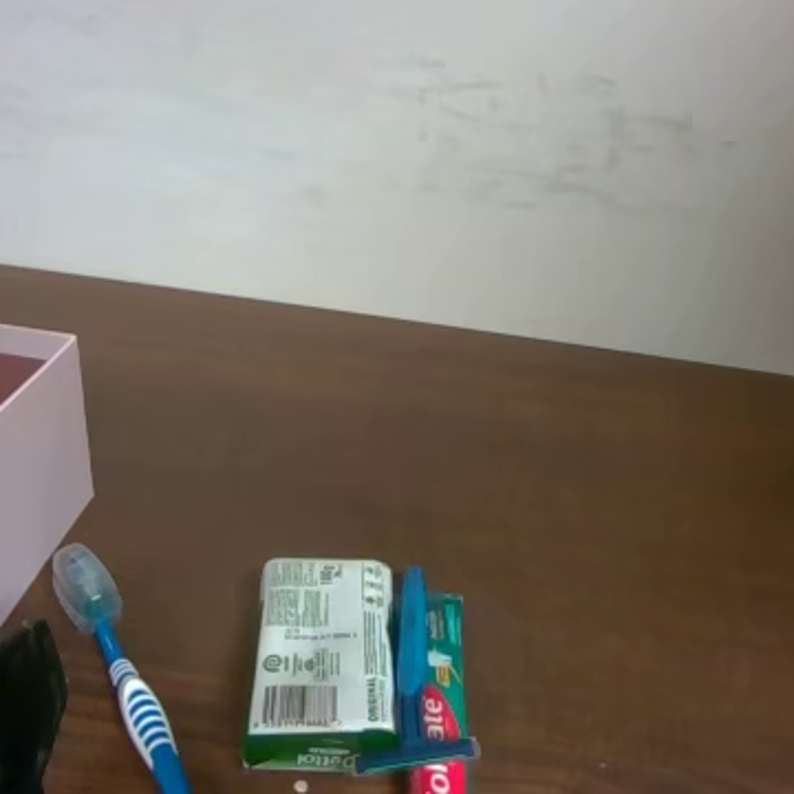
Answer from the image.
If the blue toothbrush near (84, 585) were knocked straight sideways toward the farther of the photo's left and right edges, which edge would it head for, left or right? right
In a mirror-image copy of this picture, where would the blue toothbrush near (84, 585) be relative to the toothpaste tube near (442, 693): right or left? right
